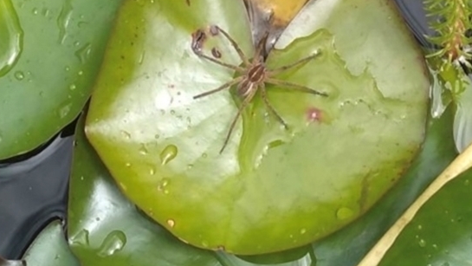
Camera-to-spider range? Reply in plain English.
Answer: Approximately 42.0cm.
Tell me the distance from the viewpoint to the point at column 294, row 126. Reply in plain English.
Answer: It's about 42.5cm away.
So how far away from us is the aquatic plant sprig seen at column 455, row 1 in this picture? Reply in plain English.
Answer: It's roughly 43.0cm from the lens.
What's the depth of the point at column 378, row 63 in this frame? Reply in plain English.
Answer: Depth: 43.1cm.
Guess how far the point at column 82, row 218 is from the lens. Reply in plain English.
Answer: It's roughly 43.5cm from the lens.
Distance from the spider seen at column 248, row 74 to the aquatic plant sprig seen at column 455, row 1? Reply in plain English.
Answer: Roughly 7.8cm.
Guess how far the point at column 116, row 21 is from the lens. Reply in plain English.
Answer: It's about 42.8cm away.
How distant is the point at column 294, row 126 from the point at column 82, row 218? Reply in plain English.
Answer: I get 8.2cm.
